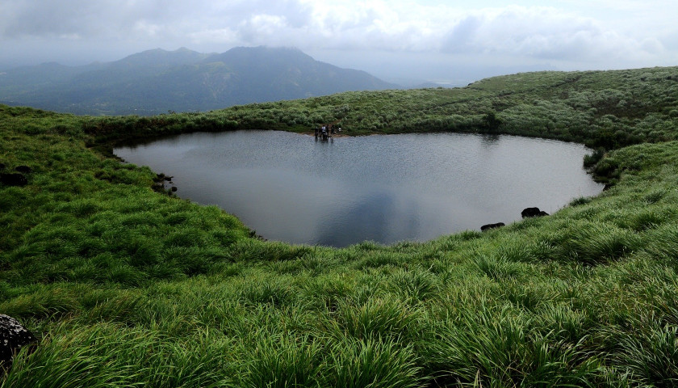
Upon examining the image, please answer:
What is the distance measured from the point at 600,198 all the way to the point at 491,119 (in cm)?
2709

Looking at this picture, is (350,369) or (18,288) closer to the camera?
(350,369)

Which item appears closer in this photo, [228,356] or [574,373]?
[574,373]

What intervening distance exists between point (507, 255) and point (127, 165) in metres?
24.3

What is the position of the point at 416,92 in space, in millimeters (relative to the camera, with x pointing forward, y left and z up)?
(67625, -17767, 23107)

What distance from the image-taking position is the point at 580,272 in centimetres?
652

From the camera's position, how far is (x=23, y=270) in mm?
8742

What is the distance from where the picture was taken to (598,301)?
4.25m

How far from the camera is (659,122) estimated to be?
35.2 meters

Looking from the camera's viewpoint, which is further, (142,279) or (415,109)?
(415,109)

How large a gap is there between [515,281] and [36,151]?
2950 cm

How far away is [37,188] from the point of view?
1538cm

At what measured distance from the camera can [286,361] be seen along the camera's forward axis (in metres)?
3.16

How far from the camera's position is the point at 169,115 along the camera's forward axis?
132 ft

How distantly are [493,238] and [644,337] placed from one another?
9.33 metres

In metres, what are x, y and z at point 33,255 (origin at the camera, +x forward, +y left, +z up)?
(9.73, 10.02, -2.03)

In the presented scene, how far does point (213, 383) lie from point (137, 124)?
40.7m

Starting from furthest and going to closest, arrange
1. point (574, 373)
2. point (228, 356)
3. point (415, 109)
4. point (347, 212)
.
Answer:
point (415, 109), point (347, 212), point (228, 356), point (574, 373)

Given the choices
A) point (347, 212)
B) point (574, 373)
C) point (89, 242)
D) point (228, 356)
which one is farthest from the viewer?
point (347, 212)

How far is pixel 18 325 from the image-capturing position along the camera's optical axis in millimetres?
3543

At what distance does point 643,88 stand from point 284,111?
5998cm

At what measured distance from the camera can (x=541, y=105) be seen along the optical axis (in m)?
50.5

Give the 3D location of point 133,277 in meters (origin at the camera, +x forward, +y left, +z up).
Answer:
(8.88, 6.15, -2.50)
